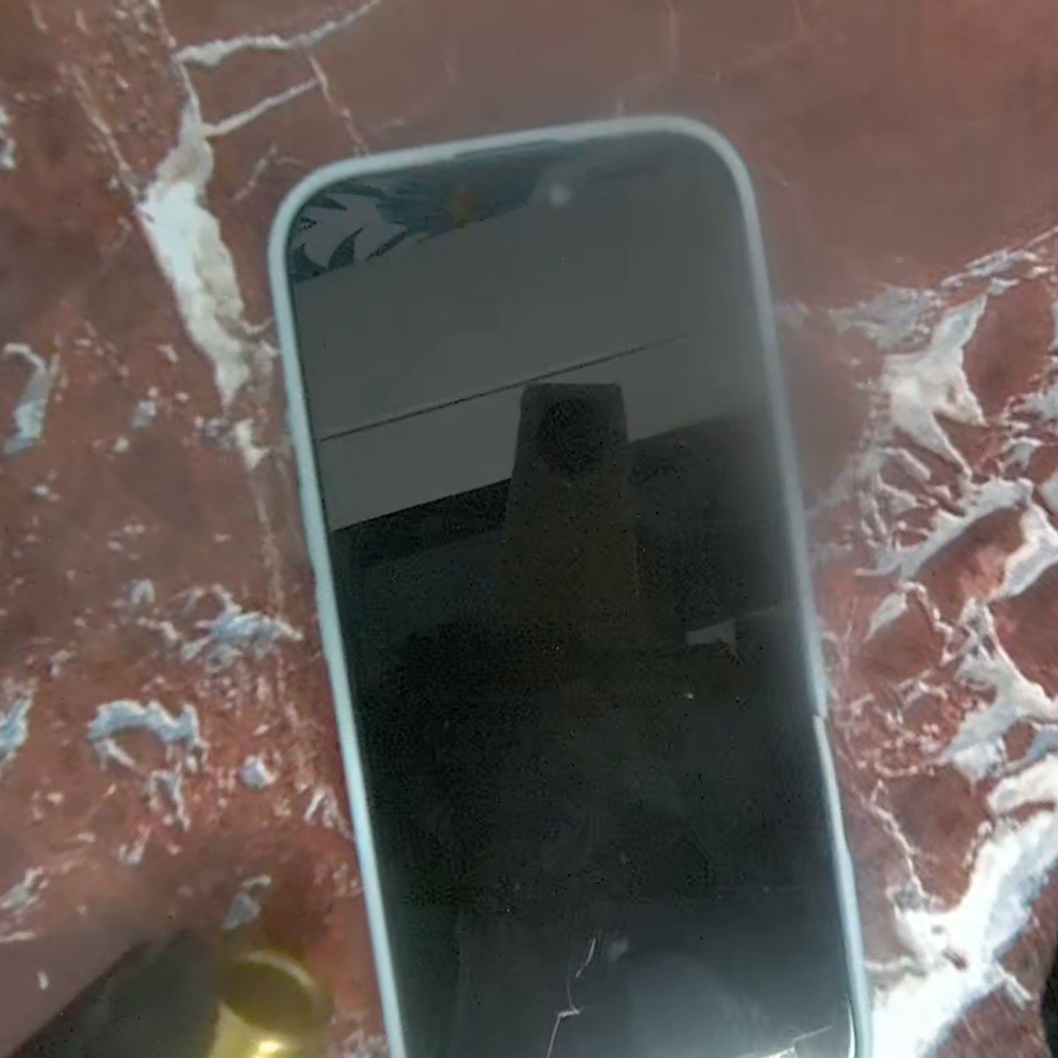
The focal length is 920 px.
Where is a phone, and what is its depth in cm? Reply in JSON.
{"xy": [550, 493], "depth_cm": 14.3}
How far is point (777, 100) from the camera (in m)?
0.15
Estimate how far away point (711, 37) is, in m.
0.15
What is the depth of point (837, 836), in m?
0.15
